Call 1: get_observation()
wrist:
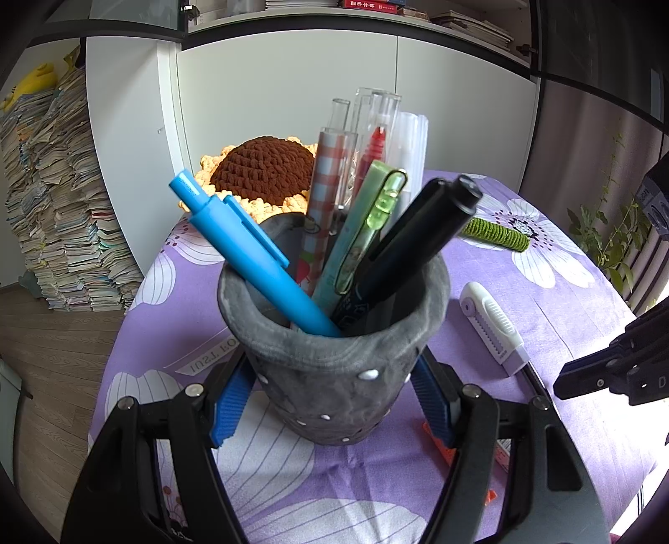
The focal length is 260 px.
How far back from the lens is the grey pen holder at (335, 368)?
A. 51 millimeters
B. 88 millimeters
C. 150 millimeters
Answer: A.
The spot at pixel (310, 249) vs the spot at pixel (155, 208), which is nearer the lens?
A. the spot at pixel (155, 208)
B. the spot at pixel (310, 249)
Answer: B.
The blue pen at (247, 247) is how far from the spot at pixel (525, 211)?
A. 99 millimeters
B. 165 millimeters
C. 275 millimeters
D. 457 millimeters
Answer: D.
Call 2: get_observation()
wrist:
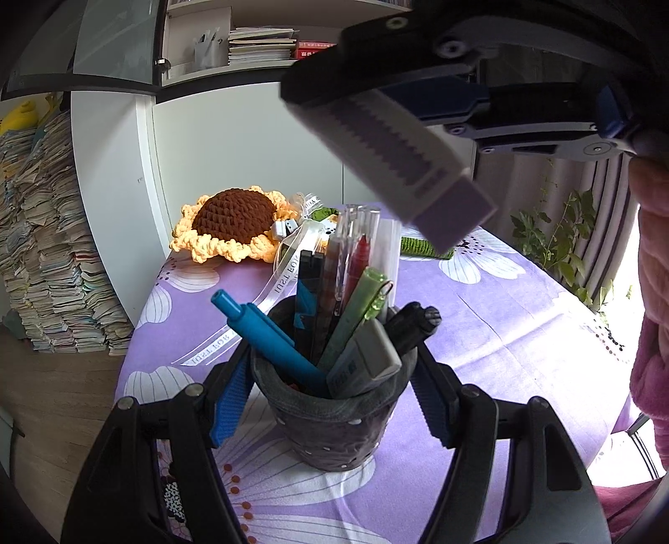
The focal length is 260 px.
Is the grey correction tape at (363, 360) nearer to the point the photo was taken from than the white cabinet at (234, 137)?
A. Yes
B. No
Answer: A.
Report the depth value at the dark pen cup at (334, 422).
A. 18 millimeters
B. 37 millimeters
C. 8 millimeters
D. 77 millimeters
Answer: D.
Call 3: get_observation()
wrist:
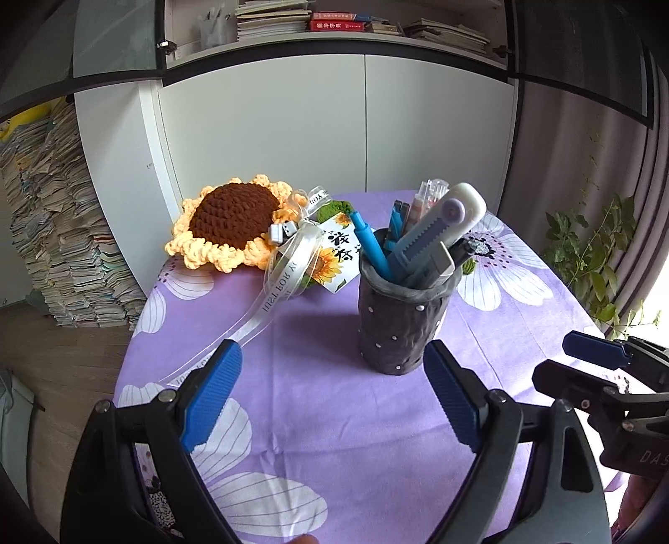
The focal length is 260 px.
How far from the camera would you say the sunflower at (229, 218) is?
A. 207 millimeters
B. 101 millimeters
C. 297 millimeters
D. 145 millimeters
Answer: C.
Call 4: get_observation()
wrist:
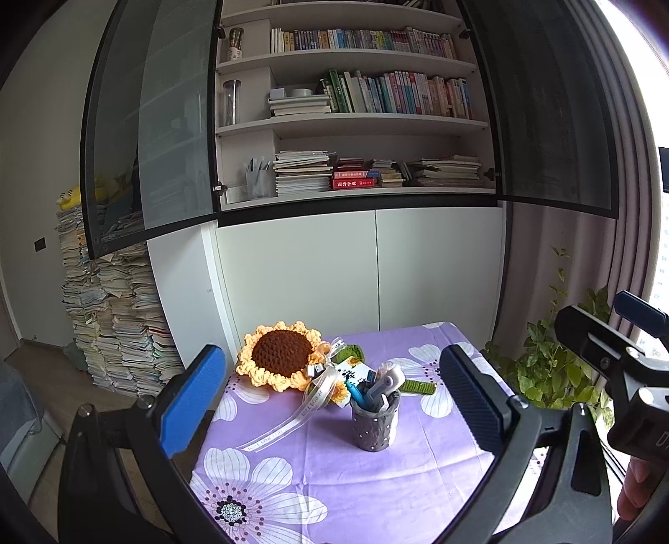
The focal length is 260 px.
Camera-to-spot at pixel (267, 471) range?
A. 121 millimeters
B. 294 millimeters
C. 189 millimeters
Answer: B.
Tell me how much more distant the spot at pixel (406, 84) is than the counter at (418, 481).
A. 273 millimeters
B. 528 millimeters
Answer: B.
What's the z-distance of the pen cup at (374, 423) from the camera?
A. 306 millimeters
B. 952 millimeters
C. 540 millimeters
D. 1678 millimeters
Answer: A.
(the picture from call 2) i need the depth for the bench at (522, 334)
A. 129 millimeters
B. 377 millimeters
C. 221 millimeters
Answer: C.
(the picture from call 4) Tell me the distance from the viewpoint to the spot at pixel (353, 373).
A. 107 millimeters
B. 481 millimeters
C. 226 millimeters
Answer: B.
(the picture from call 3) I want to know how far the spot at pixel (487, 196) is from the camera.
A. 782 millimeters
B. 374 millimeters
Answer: A.
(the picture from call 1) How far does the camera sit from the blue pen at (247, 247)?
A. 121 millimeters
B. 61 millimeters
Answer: B.
